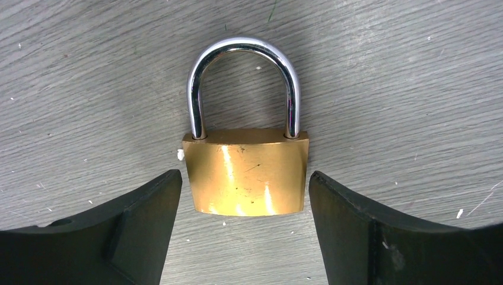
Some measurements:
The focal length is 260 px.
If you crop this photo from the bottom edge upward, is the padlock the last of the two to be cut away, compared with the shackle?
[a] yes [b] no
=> [b] no
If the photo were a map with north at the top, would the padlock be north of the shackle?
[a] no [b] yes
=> [a] no
